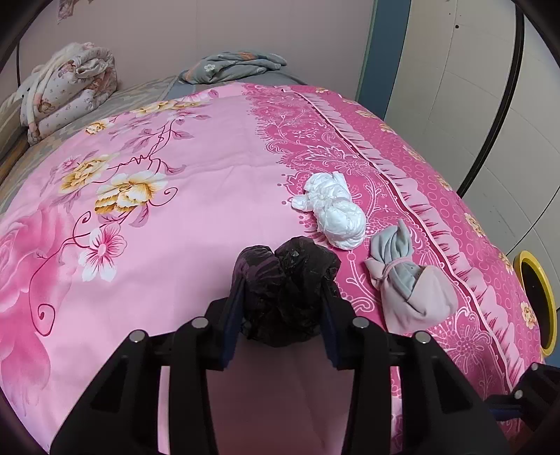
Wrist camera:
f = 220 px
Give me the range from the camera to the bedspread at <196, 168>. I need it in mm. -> 229 millimetres
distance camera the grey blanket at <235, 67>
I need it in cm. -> 76.4 centimetres
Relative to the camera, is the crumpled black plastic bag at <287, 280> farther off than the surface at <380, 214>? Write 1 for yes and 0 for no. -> 0
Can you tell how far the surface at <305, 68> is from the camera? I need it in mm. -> 1214 millimetres
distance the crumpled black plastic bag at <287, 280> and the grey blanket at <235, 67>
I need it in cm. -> 102.6 centimetres
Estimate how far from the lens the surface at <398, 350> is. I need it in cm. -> 6.5 centimetres
